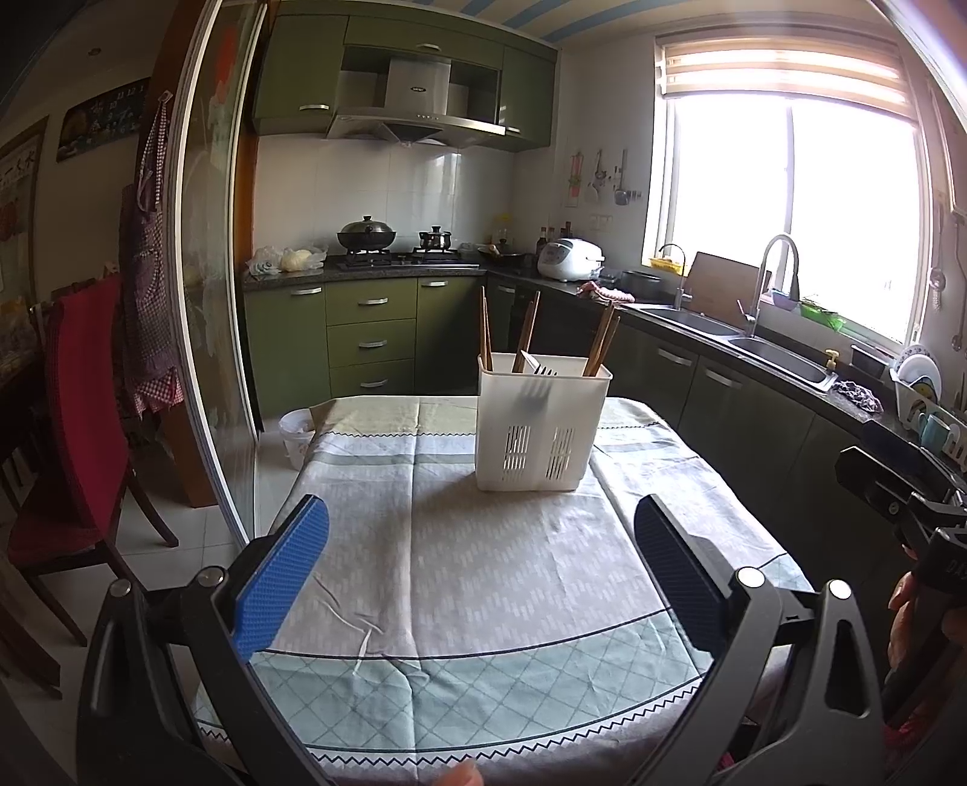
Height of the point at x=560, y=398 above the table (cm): 13.1
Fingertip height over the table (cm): 21.0
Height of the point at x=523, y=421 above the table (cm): 10.2
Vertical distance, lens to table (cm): 29.8
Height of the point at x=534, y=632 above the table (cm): 0.0
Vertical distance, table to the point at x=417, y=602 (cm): 0.0
